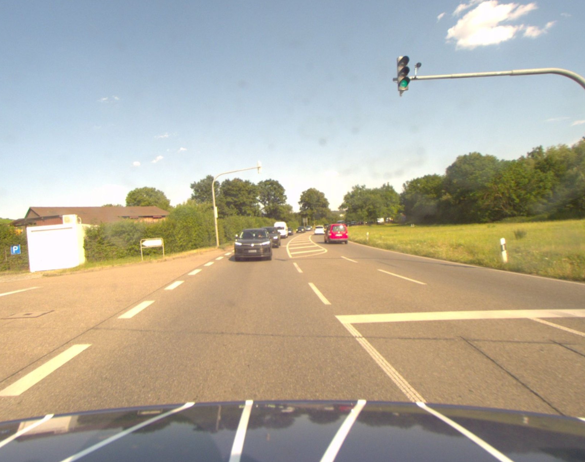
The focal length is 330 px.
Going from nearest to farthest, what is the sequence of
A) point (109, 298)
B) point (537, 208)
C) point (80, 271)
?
point (109, 298), point (80, 271), point (537, 208)

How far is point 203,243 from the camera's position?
2623 cm

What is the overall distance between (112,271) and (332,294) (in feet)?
42.9

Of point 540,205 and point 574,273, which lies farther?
point 540,205

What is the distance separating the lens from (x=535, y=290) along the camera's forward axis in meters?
9.02

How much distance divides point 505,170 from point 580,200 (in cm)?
1852

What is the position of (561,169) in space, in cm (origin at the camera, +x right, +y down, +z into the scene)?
(5771, -1341, 8163)

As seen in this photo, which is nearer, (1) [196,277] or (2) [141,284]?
(2) [141,284]

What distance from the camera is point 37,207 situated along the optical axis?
4660 cm

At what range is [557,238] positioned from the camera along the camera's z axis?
55.8ft

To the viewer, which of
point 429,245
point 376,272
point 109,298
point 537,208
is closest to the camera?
point 109,298

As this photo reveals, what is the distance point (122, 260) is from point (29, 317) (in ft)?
47.0

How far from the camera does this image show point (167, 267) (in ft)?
53.6

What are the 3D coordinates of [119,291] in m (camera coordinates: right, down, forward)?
(-5.33, 1.84, 9.51)

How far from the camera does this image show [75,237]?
1961cm

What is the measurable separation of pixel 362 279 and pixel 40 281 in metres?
14.6

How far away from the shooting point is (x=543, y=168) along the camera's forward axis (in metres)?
86.6

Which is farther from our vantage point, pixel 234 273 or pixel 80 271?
pixel 80 271

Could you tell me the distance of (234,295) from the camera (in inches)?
339

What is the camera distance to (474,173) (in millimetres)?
79610

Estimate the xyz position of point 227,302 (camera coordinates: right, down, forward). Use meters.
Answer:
(-1.58, 1.67, 7.63)

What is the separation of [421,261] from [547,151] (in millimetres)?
93126

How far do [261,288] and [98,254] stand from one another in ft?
54.8
